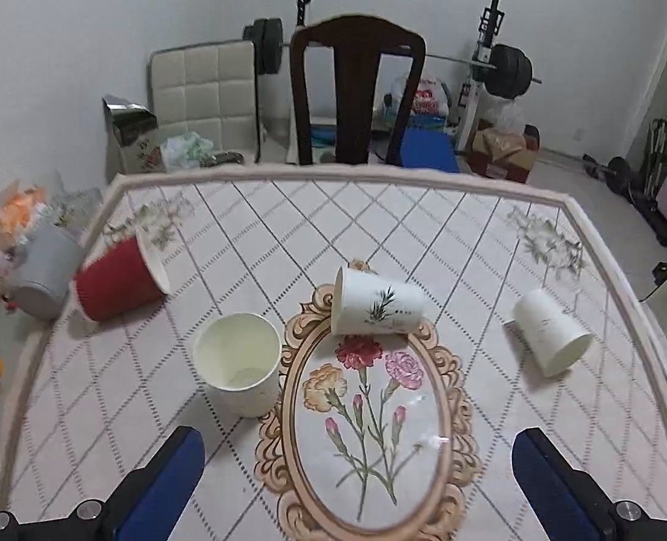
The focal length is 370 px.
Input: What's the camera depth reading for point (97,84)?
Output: 33.2 inches
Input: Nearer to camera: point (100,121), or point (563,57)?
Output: point (100,121)
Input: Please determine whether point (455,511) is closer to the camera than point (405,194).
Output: yes
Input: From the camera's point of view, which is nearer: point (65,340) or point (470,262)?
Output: point (65,340)
